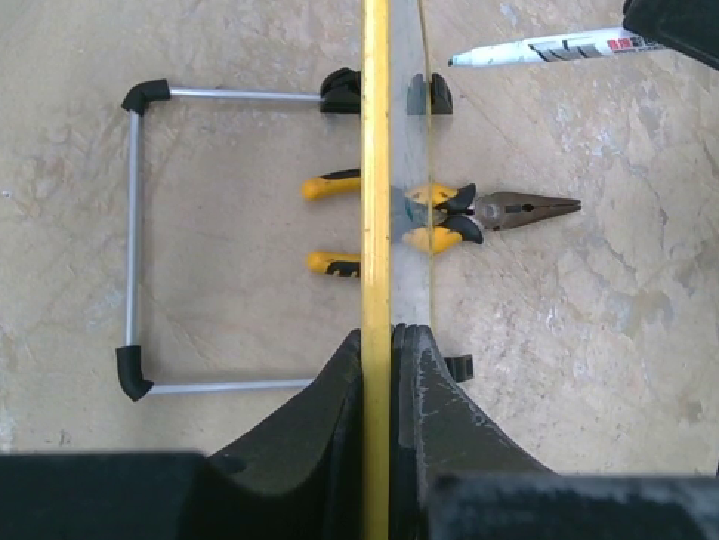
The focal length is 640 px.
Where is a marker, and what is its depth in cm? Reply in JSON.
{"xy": [611, 42], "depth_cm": 23.4}
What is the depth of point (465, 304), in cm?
35.5
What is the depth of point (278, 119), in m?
0.345
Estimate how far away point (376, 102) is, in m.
0.128
